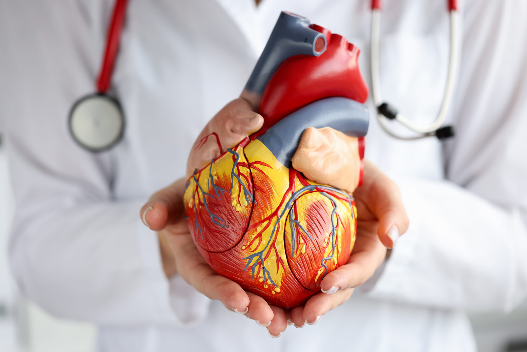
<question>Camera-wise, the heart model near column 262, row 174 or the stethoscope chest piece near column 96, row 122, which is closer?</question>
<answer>The heart model</answer>
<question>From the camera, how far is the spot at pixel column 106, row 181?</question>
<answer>517 mm</answer>
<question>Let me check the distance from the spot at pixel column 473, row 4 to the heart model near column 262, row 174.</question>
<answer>297 mm</answer>
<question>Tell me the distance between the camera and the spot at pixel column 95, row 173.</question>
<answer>496 mm</answer>
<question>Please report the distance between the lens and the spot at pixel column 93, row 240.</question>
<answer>458 mm</answer>
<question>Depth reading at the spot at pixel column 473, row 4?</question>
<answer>468 mm</answer>
